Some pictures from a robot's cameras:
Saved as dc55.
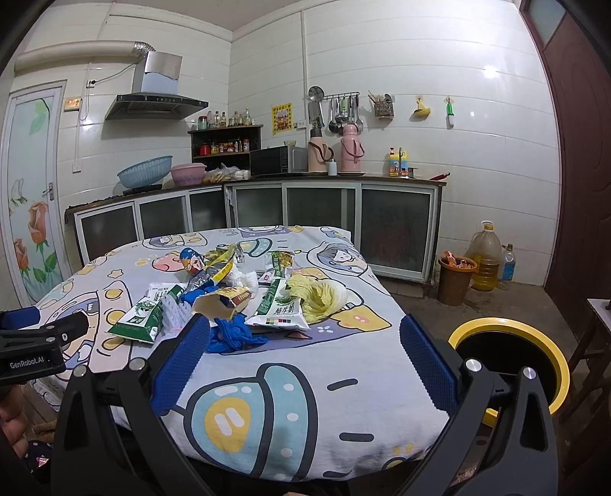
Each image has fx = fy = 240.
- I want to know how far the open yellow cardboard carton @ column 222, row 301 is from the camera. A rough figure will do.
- 27 centimetres.
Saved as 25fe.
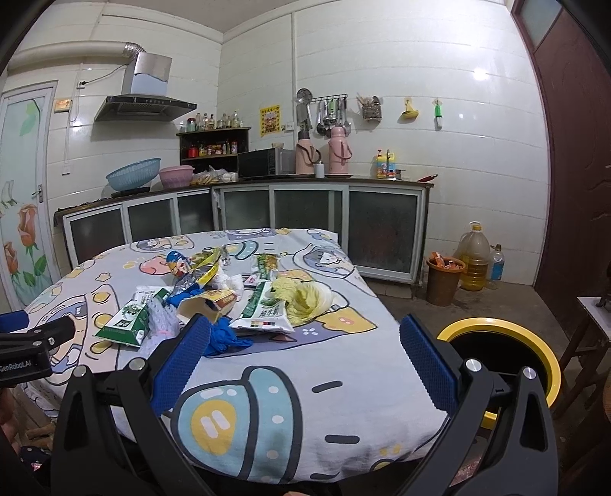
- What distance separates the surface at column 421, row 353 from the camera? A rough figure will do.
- 8 centimetres.
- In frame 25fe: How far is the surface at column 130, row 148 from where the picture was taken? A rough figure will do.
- 167 centimetres.
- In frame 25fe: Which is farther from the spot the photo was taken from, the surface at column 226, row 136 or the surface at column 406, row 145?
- The surface at column 226, row 136.
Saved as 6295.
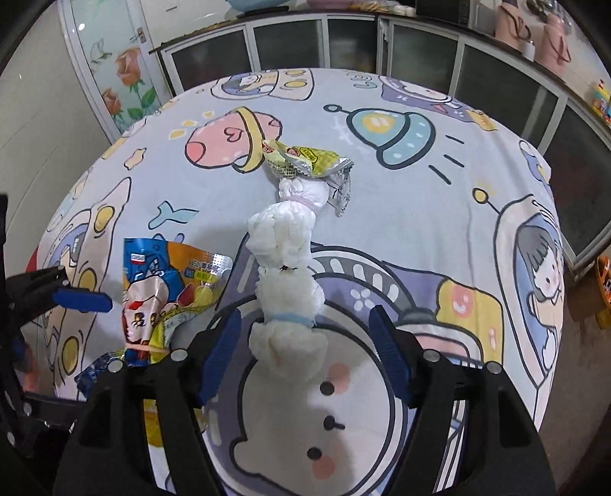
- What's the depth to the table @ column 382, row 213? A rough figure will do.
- 21 centimetres.
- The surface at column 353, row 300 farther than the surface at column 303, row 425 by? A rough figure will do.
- 5 centimetres.
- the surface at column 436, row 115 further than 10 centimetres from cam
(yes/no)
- Yes.
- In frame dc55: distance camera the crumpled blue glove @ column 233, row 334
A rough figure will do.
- 26 centimetres.
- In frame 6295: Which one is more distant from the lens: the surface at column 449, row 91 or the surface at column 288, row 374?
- The surface at column 449, row 91.
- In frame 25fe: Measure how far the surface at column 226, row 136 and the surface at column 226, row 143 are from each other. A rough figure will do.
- 9 centimetres.
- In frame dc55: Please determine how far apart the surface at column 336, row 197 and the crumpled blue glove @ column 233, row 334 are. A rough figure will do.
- 139 centimetres.
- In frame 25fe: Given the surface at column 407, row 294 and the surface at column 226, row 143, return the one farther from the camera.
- The surface at column 226, row 143.
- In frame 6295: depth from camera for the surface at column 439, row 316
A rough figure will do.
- 15 centimetres.
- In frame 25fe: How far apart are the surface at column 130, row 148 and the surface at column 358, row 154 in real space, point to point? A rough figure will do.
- 221 centimetres.
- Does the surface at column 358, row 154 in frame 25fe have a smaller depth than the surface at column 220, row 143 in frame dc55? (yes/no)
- Yes.
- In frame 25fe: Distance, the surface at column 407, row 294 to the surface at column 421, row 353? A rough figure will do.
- 153 centimetres.
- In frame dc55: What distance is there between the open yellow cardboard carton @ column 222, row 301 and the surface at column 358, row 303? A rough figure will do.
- 23 centimetres.
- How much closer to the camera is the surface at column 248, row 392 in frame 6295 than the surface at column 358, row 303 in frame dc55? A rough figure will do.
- 25 centimetres.
